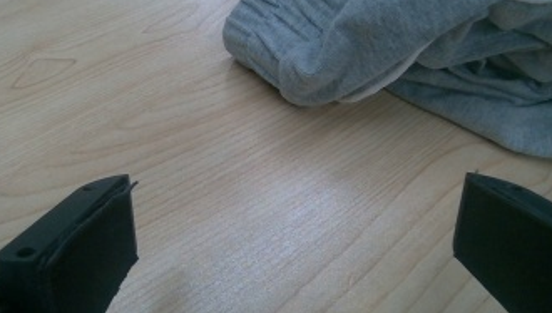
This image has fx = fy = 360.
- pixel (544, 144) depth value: 17 cm
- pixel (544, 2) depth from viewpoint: 12 cm
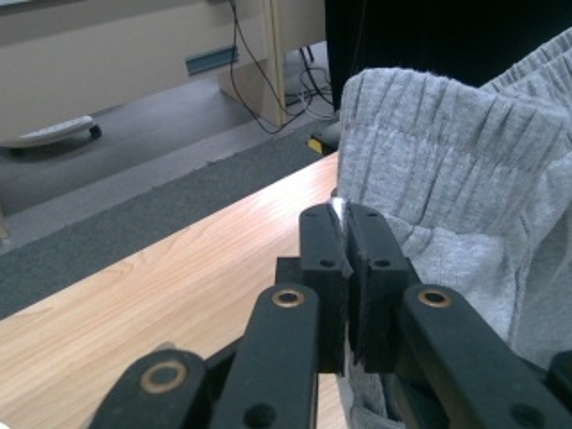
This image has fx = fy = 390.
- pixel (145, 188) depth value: 151 cm
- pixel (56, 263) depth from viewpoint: 125 cm
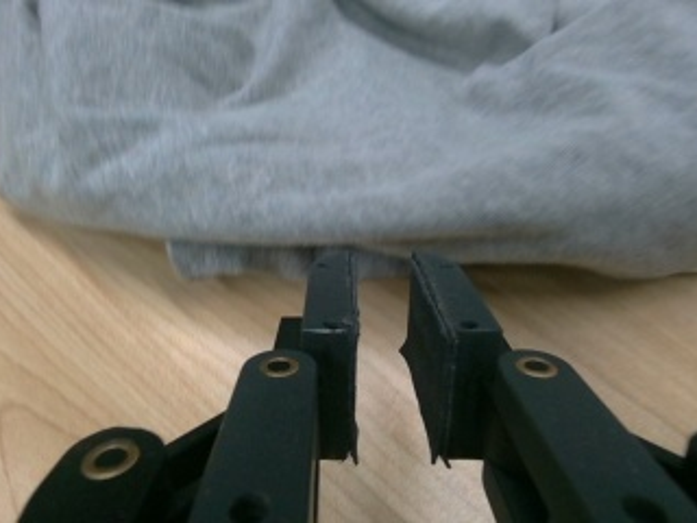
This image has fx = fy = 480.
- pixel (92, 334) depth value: 15 cm
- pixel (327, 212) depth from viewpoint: 13 cm
